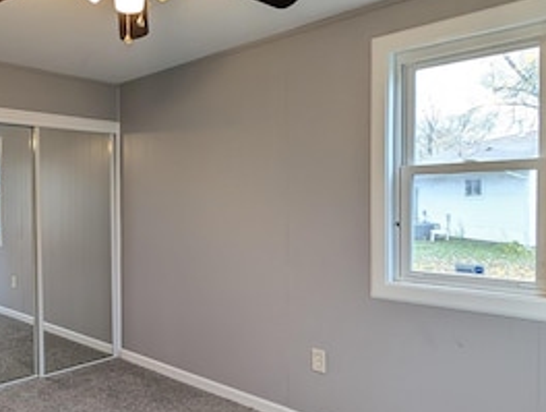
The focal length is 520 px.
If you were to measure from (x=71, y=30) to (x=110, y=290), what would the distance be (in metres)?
2.22

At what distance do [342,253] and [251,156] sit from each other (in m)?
0.85

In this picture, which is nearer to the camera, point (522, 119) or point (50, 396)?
point (522, 119)

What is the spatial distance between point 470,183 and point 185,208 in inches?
72.6

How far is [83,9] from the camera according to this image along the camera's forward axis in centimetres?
256

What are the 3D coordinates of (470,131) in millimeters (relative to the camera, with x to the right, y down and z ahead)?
(879, -354, 2808)

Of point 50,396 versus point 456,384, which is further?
point 50,396

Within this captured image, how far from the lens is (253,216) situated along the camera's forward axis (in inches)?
135

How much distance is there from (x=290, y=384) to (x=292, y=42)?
6.73ft

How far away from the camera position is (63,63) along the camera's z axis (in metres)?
3.46

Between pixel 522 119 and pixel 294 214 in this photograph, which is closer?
pixel 522 119

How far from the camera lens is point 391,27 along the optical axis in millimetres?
2898

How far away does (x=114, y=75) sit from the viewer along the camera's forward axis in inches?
154

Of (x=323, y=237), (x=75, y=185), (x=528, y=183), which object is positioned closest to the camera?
(x=528, y=183)

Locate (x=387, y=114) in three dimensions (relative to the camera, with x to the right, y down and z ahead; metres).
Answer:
(0.54, -0.47, 2.91)

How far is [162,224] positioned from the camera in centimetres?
393

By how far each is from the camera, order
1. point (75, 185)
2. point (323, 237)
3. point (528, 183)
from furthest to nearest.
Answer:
point (75, 185) → point (323, 237) → point (528, 183)

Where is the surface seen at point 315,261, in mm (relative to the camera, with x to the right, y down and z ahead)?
(199, 323, 3171)

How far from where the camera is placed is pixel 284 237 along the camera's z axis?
3.29 meters

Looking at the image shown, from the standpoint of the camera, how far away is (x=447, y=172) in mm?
2840

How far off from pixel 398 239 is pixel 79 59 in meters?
2.33

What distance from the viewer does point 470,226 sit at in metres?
2.81

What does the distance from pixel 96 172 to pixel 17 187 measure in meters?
0.82
